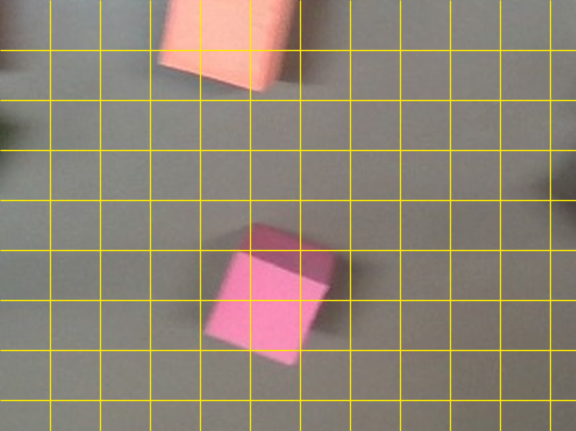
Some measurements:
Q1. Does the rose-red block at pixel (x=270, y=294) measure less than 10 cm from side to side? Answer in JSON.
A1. {"result": true}

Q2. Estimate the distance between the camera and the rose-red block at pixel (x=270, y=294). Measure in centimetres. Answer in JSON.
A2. {"result_cm": 48.2}

